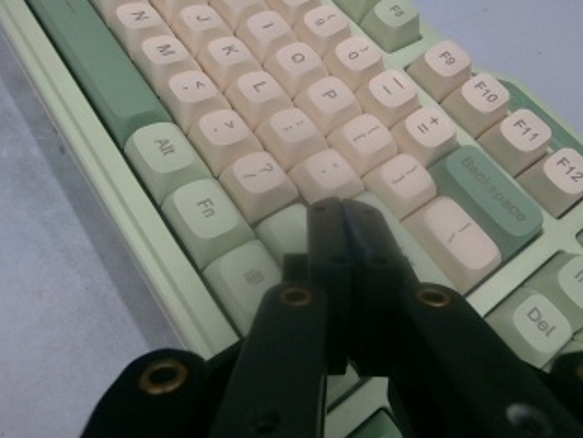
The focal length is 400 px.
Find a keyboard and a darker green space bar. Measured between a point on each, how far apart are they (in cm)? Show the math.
Keyboard: at (240, 108), depth ≈ 13.0 cm
Darker green space bar: at (129, 108), depth ≈ 12.1 cm
Difference across the image ≈ 3.2 cm
Depth difference = 13.0 - 12.1 = 0.9 cm
Straight-line distance = √(difference across the image² + depth difference²) = √(3.2² + 0.9²) = 3.3 cm
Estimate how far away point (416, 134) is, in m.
0.129
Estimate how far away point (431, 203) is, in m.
0.120
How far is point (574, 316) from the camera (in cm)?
10.9
